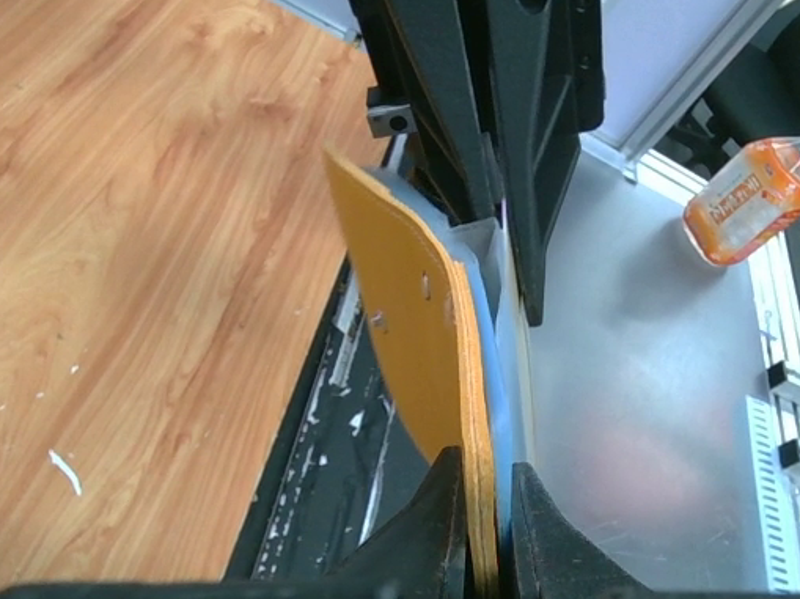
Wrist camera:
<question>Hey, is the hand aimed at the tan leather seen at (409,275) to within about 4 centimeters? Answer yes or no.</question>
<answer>Yes.</answer>
